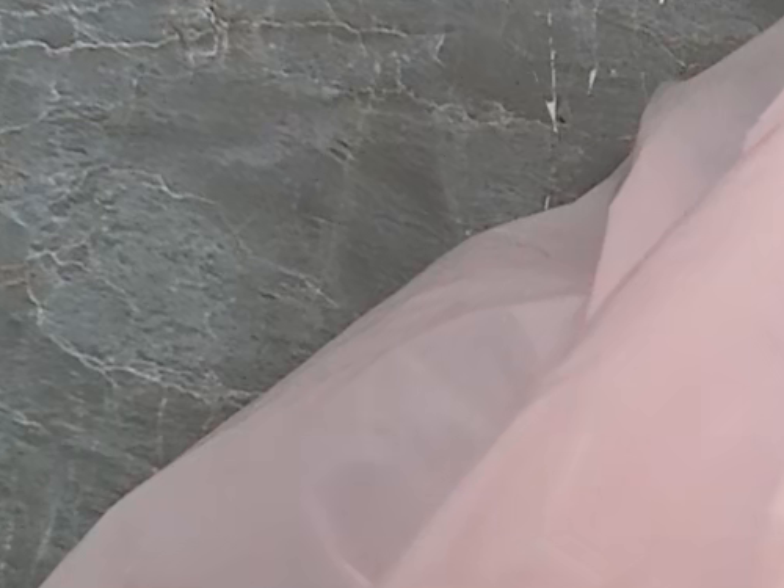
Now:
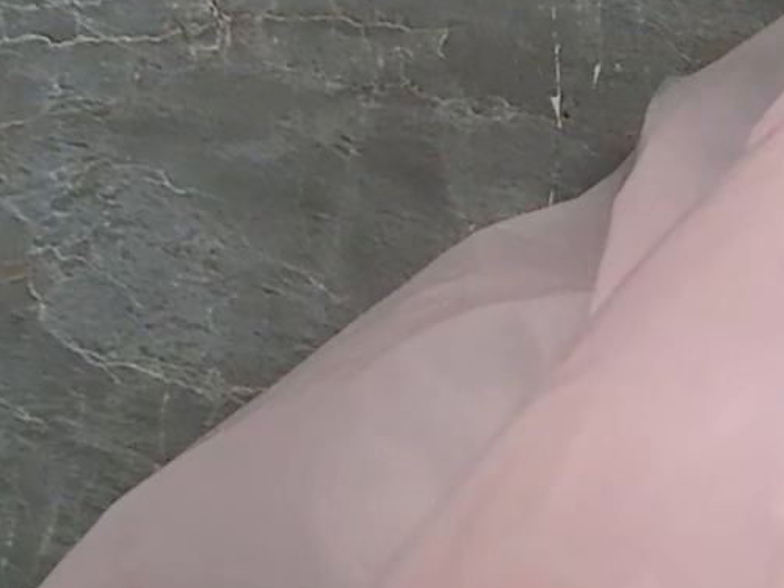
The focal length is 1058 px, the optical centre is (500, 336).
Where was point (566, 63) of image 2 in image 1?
[562, 68]
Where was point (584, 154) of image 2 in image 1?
[579, 159]
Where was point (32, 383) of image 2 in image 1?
[30, 387]
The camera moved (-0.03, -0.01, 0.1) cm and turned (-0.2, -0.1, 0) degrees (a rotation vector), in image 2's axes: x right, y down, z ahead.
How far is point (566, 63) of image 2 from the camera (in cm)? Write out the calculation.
Match in image 1: (562, 68)
Lens distortion: small, but non-square pixels can throw off triangulation
Depth by eye ≈ 22.0 cm
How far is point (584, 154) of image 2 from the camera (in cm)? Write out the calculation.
Match in image 1: (579, 159)
Lens distortion: small, but non-square pixels can throw off triangulation
Depth by eye ≈ 21.6 cm
